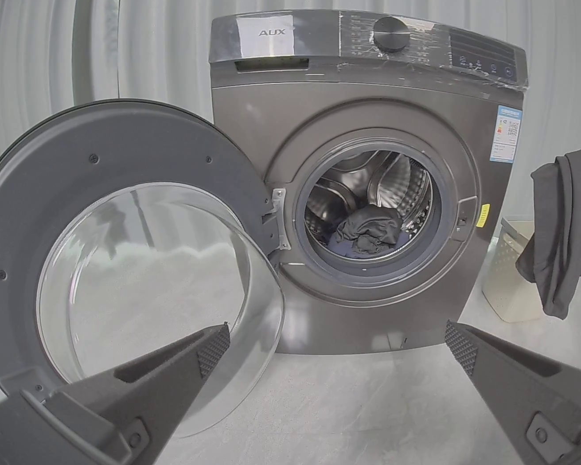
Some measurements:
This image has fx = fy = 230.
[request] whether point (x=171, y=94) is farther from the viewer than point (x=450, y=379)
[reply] yes
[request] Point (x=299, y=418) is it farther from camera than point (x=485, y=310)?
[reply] no
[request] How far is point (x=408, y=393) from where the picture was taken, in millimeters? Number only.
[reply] 518
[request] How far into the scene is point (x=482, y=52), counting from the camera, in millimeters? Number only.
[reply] 234
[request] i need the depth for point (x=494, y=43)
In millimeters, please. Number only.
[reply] 221
